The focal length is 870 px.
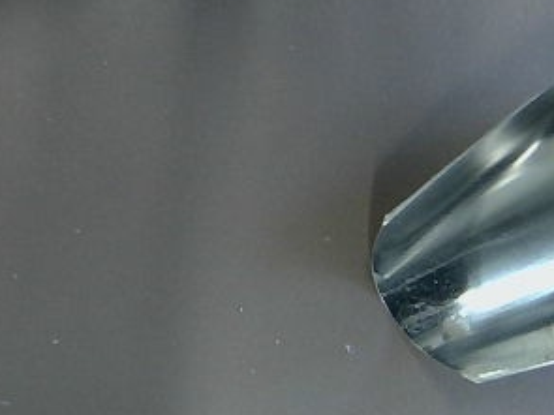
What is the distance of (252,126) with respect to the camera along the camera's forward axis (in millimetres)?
348

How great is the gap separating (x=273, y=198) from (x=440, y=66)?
8.5 centimetres

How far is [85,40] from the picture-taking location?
0.344 m

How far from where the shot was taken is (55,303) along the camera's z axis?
34.3 centimetres

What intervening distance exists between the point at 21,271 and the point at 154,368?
66mm

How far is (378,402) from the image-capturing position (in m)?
0.351

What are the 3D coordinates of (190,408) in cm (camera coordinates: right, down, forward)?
(-3.4, 7.9, 34.6)

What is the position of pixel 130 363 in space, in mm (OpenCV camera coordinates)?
(-58, 62, 345)

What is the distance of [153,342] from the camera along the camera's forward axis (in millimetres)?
345

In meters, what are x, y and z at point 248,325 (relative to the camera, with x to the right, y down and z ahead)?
(-0.011, 0.047, 0.348)

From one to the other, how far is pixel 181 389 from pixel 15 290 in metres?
0.077

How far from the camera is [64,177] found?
343 millimetres

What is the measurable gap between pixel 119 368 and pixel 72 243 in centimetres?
5.3

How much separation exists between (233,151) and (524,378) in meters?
0.142

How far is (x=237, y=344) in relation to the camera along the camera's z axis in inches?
13.68

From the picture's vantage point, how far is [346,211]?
351 millimetres

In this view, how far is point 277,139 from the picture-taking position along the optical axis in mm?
349

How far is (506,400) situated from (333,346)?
0.069m
